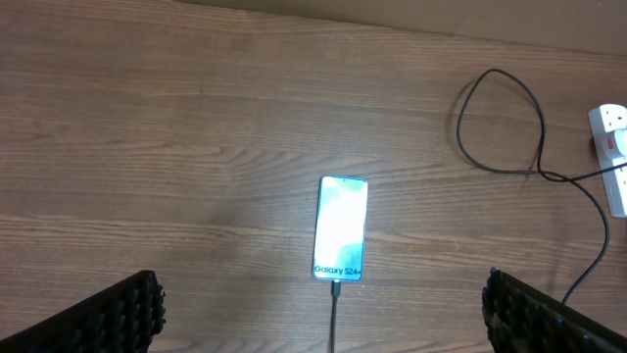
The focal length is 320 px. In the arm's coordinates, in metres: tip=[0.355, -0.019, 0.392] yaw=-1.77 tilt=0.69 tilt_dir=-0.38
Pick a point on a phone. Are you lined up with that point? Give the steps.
Phone: pixel (340, 225)
Spot straight below the gripper: (273, 257)
Offset right in the picture ~ 0.100 m
Offset up in the picture ~ 0.050 m
Picture right, in the arm's axes = (cos(yaw), sin(yaw)) = (cos(-1.77), sin(-1.77)) = (-0.198, -0.980)
Picture up, in the arm's axes = (-sin(yaw), cos(yaw)) = (0.980, -0.198)
Move = offset right * picture right + offset up * picture up = 0.100 * (-0.198, -0.980) + 0.050 * (0.980, -0.198) = (0.029, -0.108) m
Goal = tip + move = (0.355, -0.019) + (0.029, -0.108) = (0.384, -0.127) m
Length of the move = sqrt(0.029**2 + (-0.108)**2) = 0.112 m
Lined up (within 0.02 m)? 0.112 >= 0.02, so no
